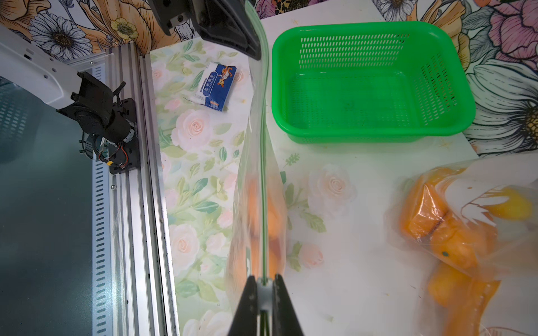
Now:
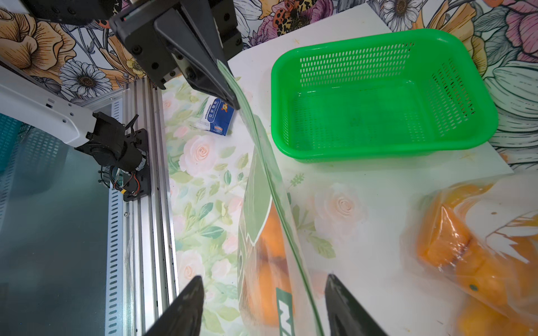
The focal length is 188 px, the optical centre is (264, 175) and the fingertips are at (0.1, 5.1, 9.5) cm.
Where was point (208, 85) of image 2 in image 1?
[224, 33]
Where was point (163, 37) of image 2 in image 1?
out of view
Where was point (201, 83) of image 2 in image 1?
[215, 31]
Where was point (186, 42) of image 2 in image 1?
out of view
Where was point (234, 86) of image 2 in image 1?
[259, 32]
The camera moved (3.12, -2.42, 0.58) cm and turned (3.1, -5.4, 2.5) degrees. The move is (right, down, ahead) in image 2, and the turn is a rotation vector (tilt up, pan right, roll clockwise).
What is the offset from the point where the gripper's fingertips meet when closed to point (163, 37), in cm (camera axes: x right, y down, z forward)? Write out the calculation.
Same point in image 1: out of view, so can't triangulate
Estimated depth ≈ 14.7 cm
Right of the camera ≈ -7.9 cm
Down from the camera ≈ -10.1 cm
From the fingertips = (right, down, depth) − fingertips = (-7.9, -10.1, 14.7) − (0.1, 5.1, 9.5) = (-8.0, -15.2, 5.2) cm
Between the fingers? no
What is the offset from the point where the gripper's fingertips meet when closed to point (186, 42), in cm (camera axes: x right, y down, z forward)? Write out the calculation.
Same point in image 1: out of view, so can't triangulate
Estimated depth ≈ 14.8 cm
Right of the camera ≈ -6.1 cm
Down from the camera ≈ -9.8 cm
From the fingertips = (right, down, depth) − fingertips = (-6.1, -9.8, 14.8) − (0.1, 5.1, 9.5) = (-6.2, -14.9, 5.3) cm
Between the fingers? no
